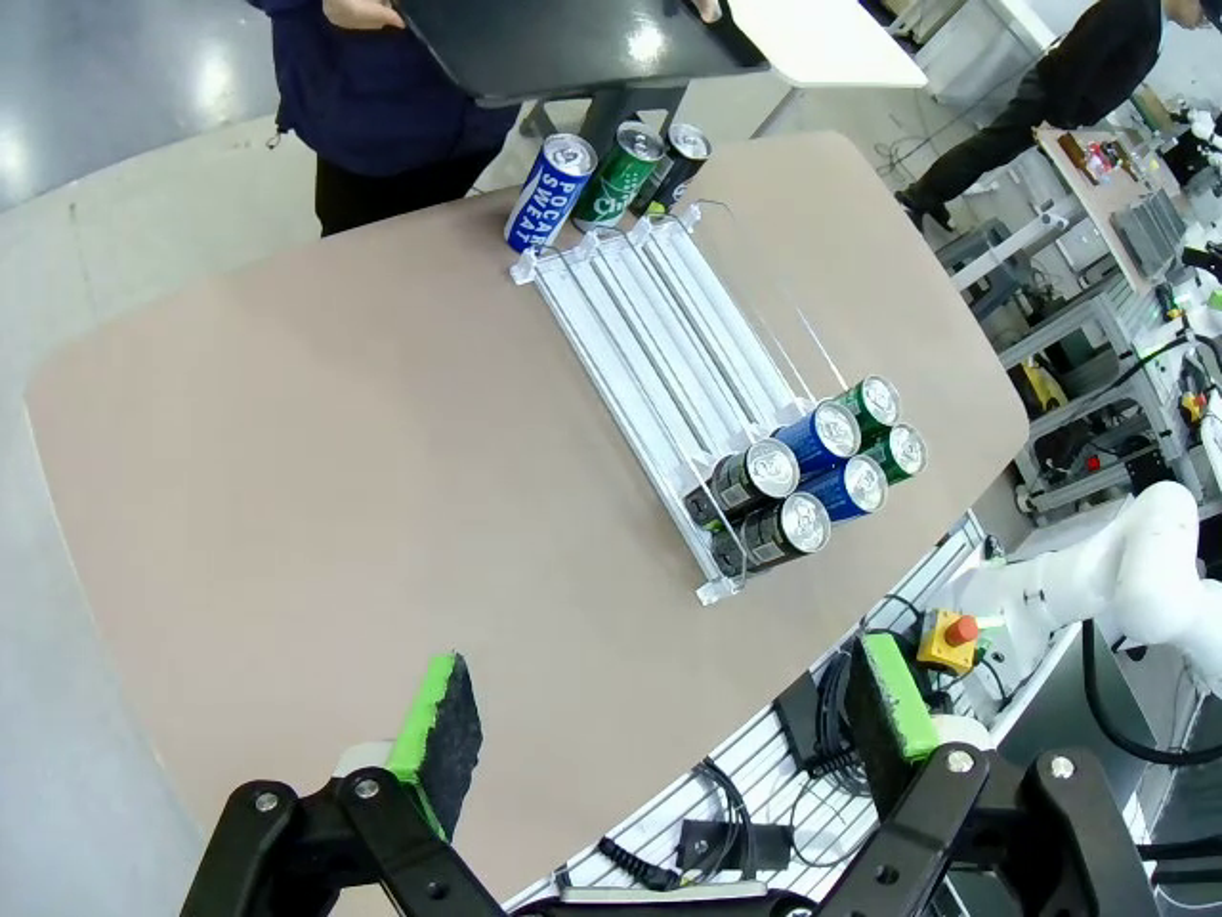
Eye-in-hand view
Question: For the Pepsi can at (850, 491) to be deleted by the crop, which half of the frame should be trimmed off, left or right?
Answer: right

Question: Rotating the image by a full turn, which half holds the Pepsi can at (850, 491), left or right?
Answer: right

